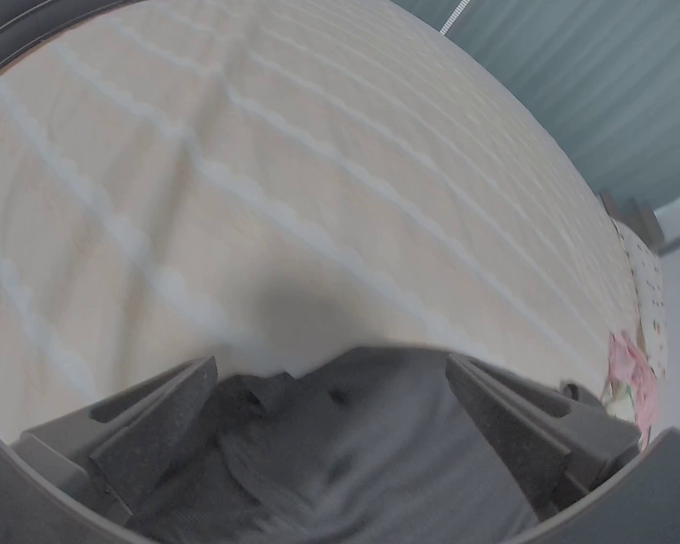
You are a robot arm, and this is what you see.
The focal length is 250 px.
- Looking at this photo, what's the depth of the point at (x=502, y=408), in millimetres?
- Around 60 mm.
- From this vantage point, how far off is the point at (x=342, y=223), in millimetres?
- Roughly 169 mm.
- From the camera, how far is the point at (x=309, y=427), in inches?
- 4.6 in, roughly.
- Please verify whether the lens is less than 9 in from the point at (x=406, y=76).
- No
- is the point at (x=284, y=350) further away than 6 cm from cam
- Yes
